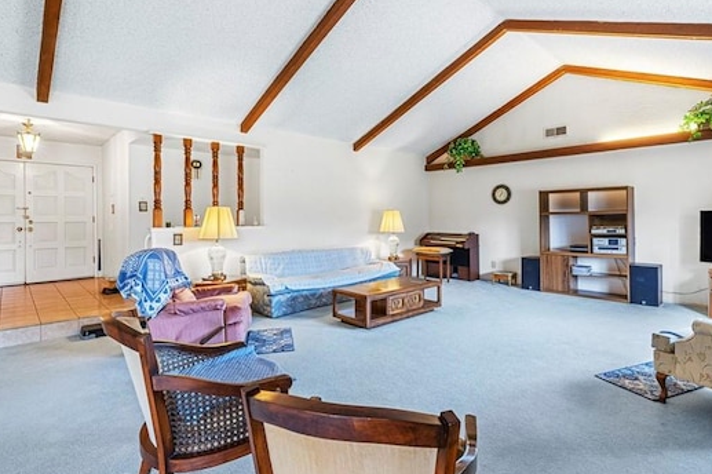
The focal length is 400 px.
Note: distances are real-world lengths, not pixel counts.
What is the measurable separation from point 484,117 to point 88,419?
23.8ft

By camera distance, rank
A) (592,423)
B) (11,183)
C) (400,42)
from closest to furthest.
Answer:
(592,423) < (400,42) < (11,183)

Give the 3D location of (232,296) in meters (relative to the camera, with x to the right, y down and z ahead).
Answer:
(-1.31, 0.63, 4.37)

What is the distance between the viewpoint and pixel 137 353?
156 centimetres

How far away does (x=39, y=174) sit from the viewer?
678cm

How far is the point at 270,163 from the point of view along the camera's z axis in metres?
6.37

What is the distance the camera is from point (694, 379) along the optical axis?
8.20 ft

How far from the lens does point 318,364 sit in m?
3.51

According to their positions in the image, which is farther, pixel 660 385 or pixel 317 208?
pixel 317 208

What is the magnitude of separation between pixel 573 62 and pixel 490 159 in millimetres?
2111

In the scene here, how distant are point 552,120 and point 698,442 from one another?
5730 mm

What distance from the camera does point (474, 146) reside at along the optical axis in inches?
303

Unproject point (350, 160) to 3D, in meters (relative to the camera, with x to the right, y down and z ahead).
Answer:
(-0.09, -1.43, 7.47)

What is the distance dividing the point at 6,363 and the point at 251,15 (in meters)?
3.85

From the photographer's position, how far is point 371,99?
6060 mm

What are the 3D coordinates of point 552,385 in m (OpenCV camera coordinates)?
(1.49, 1.11, 2.98)

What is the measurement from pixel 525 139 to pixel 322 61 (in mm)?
4157

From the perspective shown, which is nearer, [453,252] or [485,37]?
[485,37]

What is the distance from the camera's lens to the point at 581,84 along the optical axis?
629cm

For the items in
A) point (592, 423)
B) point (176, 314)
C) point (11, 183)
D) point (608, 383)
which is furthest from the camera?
point (11, 183)

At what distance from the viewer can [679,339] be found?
264 centimetres

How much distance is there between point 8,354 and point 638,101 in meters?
8.18

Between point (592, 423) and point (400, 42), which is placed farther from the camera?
point (400, 42)
